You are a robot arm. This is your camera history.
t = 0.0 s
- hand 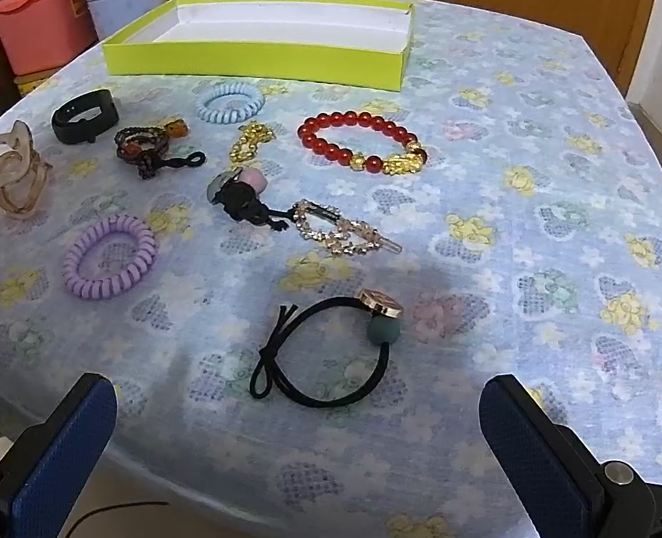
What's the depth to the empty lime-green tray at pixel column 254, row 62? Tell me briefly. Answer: Roughly 32.4 centimeters.
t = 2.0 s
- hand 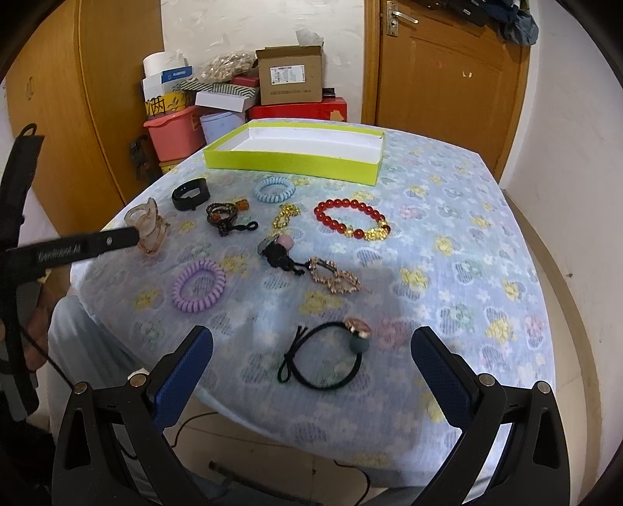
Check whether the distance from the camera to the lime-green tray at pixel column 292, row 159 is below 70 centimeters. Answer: yes
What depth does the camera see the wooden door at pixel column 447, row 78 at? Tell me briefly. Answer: 70.9 centimeters or so.
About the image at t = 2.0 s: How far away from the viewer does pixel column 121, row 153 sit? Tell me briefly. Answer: The camera is 63.1 centimeters from pixel column 121, row 153.
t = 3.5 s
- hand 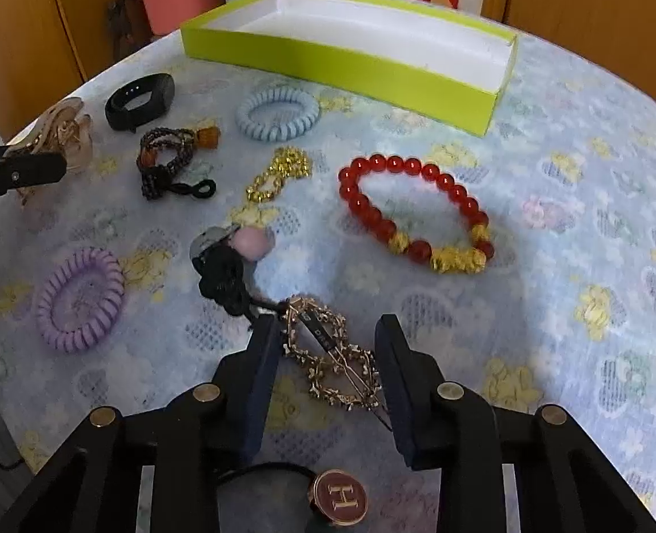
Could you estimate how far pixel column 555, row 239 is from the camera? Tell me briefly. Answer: The camera is 15.3 centimeters from pixel column 555, row 239.
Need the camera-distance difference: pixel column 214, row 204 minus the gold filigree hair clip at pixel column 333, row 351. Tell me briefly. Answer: 4.0 centimeters.
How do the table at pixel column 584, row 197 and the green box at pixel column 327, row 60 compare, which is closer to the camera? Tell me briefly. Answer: The table is nearer the lens.
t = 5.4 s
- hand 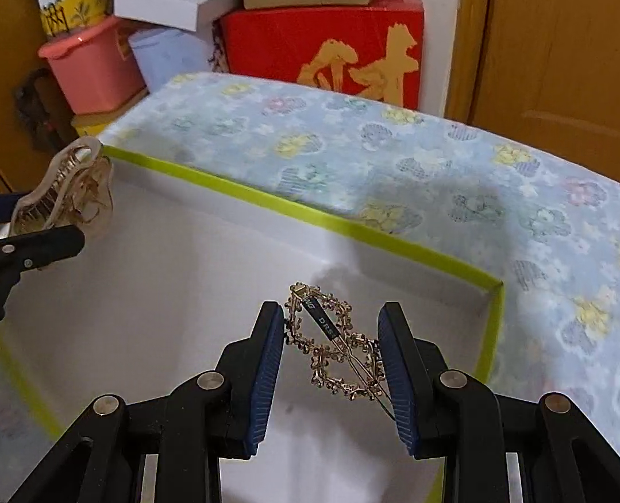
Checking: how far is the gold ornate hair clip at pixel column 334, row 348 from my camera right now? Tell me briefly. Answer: Close to 12.1 centimeters.
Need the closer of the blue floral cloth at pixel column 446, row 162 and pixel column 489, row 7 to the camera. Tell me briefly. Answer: The blue floral cloth at pixel column 446, row 162 sits closer.
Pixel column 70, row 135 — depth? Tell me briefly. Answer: It's about 70.3 centimeters away.
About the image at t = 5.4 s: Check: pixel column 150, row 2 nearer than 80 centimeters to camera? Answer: yes
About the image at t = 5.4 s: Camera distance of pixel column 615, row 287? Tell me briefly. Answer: Roughly 14.8 centimeters from the viewpoint.
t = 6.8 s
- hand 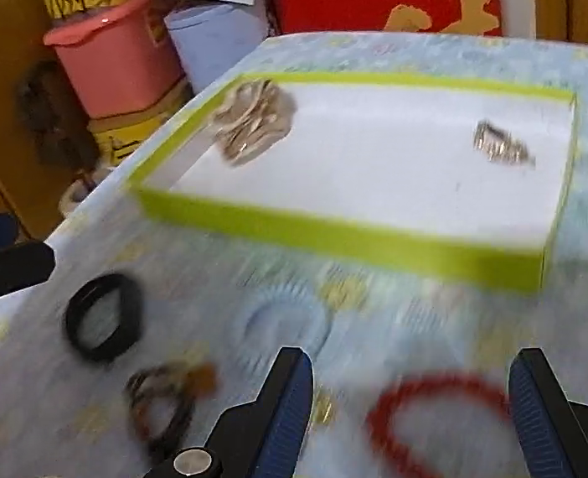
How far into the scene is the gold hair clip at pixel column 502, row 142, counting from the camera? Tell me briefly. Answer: That's 30.8 centimeters.
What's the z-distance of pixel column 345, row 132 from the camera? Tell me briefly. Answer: Approximately 37.4 centimeters.
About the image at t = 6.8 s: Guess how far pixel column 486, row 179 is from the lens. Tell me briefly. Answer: I'd estimate 29.5 centimeters.
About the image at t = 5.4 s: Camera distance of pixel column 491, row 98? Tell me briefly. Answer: Around 70.8 centimeters.
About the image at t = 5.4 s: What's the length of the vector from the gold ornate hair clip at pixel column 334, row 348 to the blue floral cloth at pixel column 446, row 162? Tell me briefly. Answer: I get 15.9 centimeters.
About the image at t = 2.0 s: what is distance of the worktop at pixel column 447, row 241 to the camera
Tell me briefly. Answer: Roughly 22.5 centimeters.
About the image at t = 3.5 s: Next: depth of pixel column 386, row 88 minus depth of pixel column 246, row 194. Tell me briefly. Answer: 3.5 centimeters more distance.
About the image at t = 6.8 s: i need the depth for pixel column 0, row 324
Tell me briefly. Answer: Roughly 33.4 centimeters from the viewpoint.
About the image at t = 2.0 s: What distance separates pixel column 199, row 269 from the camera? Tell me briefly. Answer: I'd estimate 20.6 centimeters.
